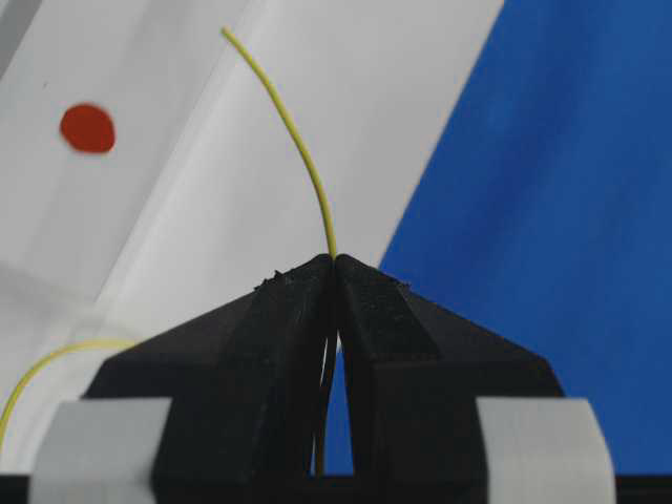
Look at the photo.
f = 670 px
Given the spot at pixel (138, 65) and the spot at pixel (72, 465), return the one closer to the camera. Return JSON.
Answer: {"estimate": "spot at pixel (72, 465)"}
What is the depth value of the spot at pixel (488, 375)? Use inches. Return JSON.
Answer: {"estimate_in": 2.9}
If I'm looking through this camera, how far away is the spot at pixel (255, 86)? Use inches. Return JSON.
Answer: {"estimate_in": 9.4}
Can you tell how far the spot at pixel (511, 77) is from the camera? Use inches. Return JSON.
Answer: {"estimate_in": 10.7}
